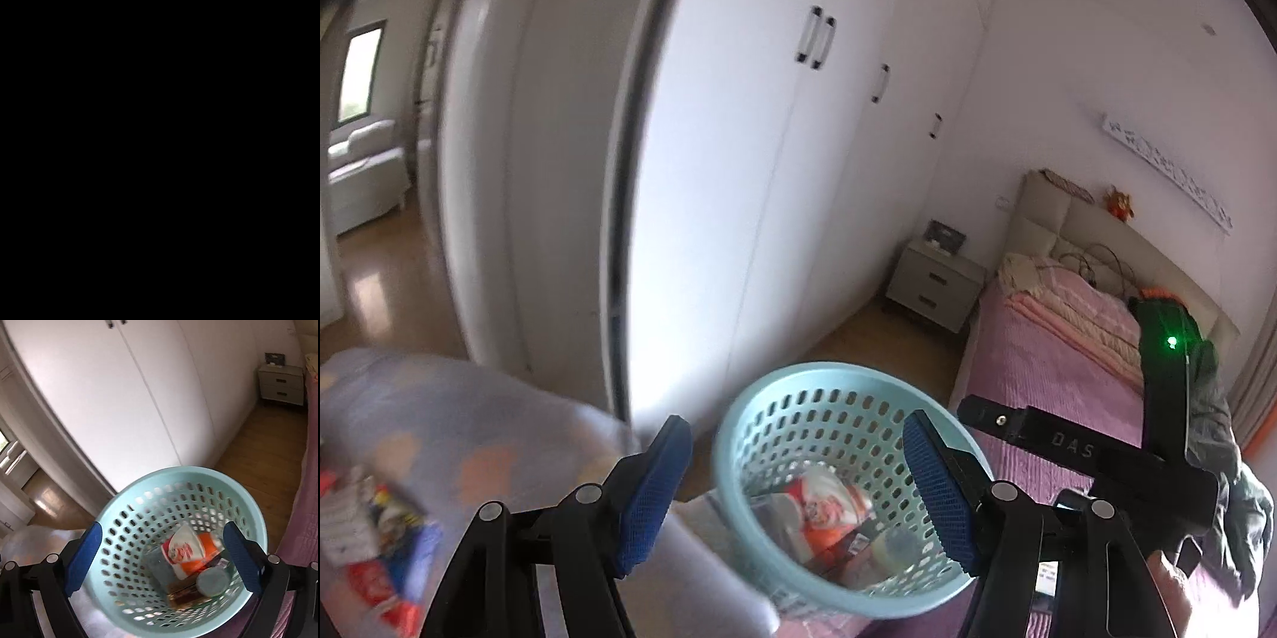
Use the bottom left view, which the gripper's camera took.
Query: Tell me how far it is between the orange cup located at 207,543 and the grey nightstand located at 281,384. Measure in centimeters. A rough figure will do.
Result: 173 cm
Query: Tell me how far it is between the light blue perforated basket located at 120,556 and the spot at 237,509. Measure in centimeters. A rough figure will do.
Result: 23 cm
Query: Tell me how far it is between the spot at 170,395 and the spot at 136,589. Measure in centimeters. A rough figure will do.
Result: 73 cm
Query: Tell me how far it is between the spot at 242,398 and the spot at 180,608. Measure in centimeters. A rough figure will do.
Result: 152 cm
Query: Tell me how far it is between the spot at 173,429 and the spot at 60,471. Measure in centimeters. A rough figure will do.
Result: 78 cm
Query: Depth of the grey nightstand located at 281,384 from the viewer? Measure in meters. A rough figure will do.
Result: 1.13 m
